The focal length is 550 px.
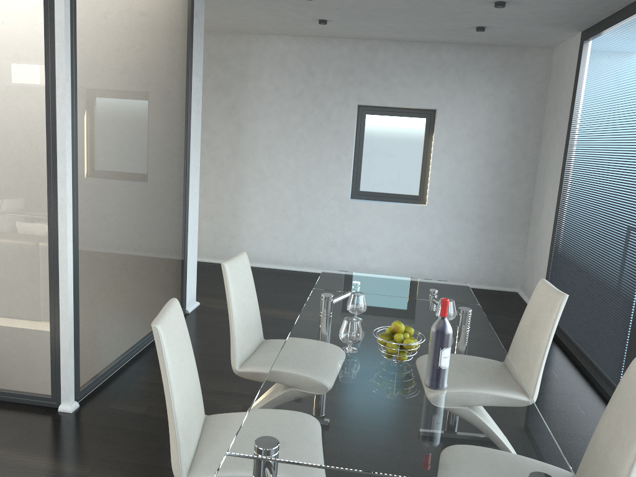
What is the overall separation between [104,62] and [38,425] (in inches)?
79.2

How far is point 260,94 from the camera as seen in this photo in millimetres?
6368

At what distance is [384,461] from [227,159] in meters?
5.43

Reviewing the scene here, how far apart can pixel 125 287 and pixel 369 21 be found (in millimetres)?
3333

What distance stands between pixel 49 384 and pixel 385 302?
193 cm

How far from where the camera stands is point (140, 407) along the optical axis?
3157 millimetres

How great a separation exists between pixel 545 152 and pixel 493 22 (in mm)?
1634

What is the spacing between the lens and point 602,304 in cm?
401

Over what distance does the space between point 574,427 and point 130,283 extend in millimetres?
2941

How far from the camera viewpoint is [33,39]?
2.75m

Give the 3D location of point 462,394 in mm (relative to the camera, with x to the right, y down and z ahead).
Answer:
(506, 547, 1929)

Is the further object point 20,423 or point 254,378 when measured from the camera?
point 20,423

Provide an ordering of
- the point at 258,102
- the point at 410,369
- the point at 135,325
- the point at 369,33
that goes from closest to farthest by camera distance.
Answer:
the point at 410,369
the point at 135,325
the point at 369,33
the point at 258,102

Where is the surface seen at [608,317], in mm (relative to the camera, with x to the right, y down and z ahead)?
(2049, 558, 3879)

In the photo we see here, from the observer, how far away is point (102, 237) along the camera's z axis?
328cm

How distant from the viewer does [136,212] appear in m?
3.70

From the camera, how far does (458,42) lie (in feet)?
19.4

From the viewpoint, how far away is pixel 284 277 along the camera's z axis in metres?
6.30

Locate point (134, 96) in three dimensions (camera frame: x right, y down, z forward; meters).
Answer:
(-1.17, -0.91, 3.52)

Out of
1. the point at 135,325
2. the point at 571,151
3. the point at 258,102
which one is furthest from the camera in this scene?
the point at 258,102

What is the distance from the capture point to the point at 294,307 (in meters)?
5.22

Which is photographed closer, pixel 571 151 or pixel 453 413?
pixel 453 413
